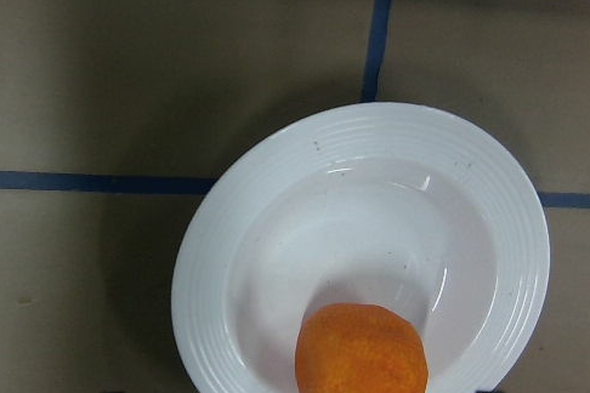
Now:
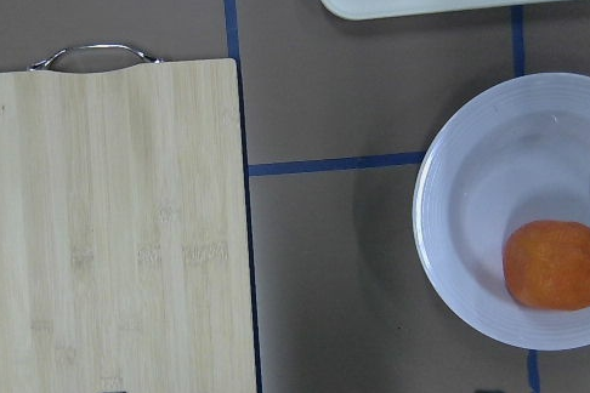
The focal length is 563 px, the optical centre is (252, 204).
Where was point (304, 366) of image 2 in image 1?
out of view
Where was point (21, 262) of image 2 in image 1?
out of view
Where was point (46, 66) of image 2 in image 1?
out of view
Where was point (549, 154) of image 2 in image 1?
[387, 207]
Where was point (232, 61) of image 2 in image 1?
out of view
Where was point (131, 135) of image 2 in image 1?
out of view
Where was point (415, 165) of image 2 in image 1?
[197, 199]
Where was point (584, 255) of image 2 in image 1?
[391, 382]
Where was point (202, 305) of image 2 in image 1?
out of view
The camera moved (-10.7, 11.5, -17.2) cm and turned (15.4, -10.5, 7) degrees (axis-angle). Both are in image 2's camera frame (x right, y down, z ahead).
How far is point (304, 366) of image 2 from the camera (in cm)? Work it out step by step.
Match in image 1: out of view, so can't triangulate
Depth ≈ 48.9 cm
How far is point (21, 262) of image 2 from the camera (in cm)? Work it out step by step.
Match in image 1: out of view, so can't triangulate
Depth ≈ 48.1 cm
